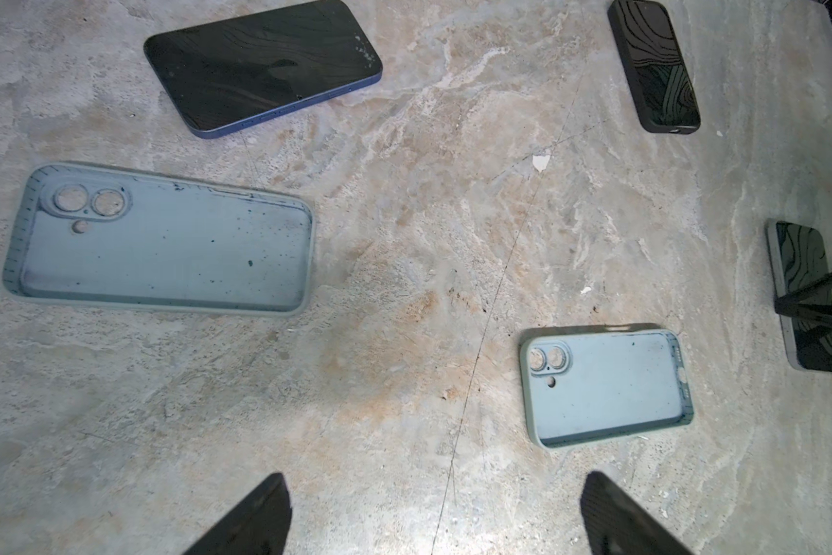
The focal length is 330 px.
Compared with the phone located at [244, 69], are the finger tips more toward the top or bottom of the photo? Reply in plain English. The finger tips are closer to the bottom edge than the phone located at [244, 69].
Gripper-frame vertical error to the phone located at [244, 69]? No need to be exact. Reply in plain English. The gripper should go 120 millimetres up.
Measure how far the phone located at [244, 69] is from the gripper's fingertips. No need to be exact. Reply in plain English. 275 millimetres.
